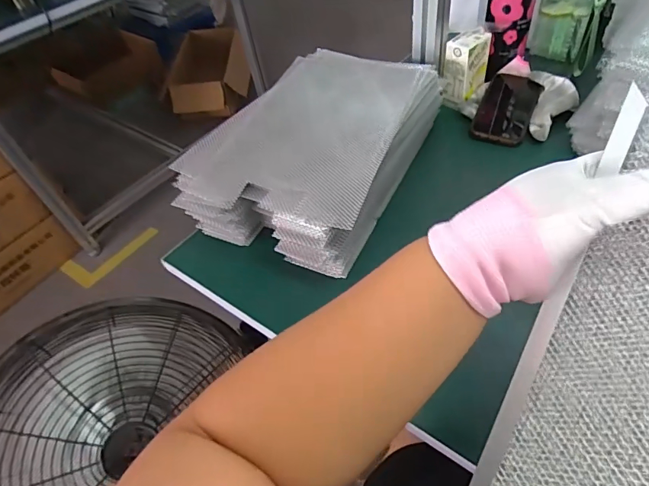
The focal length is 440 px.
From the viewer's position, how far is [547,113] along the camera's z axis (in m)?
0.64

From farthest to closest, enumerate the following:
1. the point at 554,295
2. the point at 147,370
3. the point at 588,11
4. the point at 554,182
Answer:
the point at 147,370
the point at 588,11
the point at 554,295
the point at 554,182

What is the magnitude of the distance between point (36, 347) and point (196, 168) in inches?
15.22

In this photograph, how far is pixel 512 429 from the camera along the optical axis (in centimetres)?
26.3

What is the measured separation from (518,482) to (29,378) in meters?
0.68

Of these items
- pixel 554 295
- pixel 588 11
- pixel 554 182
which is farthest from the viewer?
pixel 588 11

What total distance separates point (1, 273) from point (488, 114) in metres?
1.58

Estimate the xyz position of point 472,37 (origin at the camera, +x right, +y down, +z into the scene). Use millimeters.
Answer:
(227, -314, 650)

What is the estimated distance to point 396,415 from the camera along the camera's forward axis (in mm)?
265

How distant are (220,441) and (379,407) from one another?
9.4cm

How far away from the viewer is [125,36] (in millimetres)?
2507

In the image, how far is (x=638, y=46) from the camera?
48.7 centimetres

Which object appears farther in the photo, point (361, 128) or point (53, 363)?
point (53, 363)

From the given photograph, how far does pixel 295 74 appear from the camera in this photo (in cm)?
66.5

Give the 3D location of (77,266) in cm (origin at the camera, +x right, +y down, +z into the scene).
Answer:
(-84.8, 8.3, 161.2)

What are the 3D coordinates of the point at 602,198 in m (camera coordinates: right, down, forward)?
(0.140, -0.023, 0.208)

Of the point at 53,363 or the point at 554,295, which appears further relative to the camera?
the point at 53,363

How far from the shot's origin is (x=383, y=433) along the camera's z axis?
0.867 ft

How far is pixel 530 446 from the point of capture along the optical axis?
25.7 centimetres

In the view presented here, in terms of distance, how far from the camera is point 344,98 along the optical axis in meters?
0.61

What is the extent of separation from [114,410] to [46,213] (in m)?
1.16

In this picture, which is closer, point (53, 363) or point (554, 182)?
point (554, 182)

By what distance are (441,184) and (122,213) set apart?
4.968ft
